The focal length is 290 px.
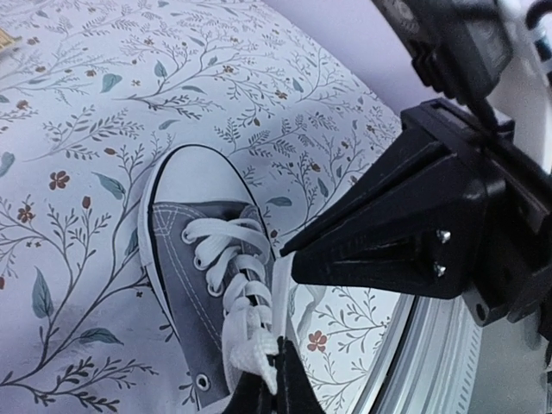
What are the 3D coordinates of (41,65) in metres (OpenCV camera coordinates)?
(-0.230, -0.137, 0.207)

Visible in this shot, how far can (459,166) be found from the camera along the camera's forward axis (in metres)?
0.087

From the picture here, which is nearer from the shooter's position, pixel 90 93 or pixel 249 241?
pixel 249 241

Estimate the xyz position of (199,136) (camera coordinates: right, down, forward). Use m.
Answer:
(-0.067, -0.061, 0.258)

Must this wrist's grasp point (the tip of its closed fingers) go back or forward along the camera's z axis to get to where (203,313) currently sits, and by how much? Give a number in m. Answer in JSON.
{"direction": "forward", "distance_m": 0.046}

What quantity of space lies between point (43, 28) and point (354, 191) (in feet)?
1.250

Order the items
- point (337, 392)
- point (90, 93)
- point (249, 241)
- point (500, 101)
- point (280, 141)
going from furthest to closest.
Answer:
point (280, 141)
point (90, 93)
point (337, 392)
point (249, 241)
point (500, 101)

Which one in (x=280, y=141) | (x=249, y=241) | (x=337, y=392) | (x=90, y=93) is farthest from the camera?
(x=280, y=141)

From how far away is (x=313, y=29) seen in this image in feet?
1.846

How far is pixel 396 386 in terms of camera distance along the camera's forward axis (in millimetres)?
216

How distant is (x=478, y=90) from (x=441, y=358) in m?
0.305

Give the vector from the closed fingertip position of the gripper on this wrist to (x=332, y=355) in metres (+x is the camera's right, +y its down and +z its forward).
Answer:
(0.046, 0.067, 0.112)

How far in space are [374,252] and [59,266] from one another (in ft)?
0.592

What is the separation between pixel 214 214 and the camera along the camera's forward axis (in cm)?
17.2

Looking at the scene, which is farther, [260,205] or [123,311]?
[260,205]

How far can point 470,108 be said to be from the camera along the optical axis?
0.273ft

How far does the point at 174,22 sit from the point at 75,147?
261 millimetres

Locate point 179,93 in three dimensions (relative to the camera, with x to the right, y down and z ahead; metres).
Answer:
(-0.095, -0.111, 0.275)

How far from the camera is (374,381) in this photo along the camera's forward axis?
210 mm

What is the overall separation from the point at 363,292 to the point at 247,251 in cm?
14.8

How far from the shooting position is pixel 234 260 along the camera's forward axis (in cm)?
15.1

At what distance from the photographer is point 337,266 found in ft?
0.383

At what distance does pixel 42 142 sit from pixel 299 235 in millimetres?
208

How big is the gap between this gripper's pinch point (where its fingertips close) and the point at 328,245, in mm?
44

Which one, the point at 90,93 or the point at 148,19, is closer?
the point at 90,93

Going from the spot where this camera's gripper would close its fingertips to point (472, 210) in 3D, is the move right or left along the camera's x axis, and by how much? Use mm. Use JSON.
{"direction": "right", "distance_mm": 64}

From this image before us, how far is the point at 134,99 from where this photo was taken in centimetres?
24.3
